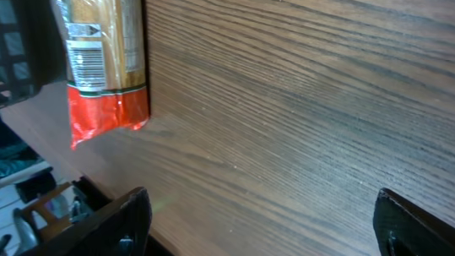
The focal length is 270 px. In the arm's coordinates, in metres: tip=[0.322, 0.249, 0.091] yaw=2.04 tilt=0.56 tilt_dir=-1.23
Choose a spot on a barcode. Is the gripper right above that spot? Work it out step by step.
Barcode: at (86, 54)
Where the gripper would land: (344, 110)
Gap right in the picture: about -0.208 m
Gap up in the picture: about 0.023 m
Picture right, in the arm's axes = (cos(yaw), sin(yaw)) = (cos(2.04), sin(2.04)) = (-0.452, 0.892)
Picture up, in the arm's axes = (-sin(yaw), cos(yaw)) = (-0.892, -0.452)
Move = gap right * picture right + gap up * picture up = -0.208 * (-0.452, 0.892) + 0.023 * (-0.892, -0.452) = (0.074, -0.196) m
Goal = tip + move = (0.322, 0.249) + (0.074, -0.196) = (0.396, 0.053) m
Length of the move = sqrt(0.074^2 + (-0.196)^2) = 0.210 m
Lined up (within 0.02 m)? 0.210 >= 0.02, so no
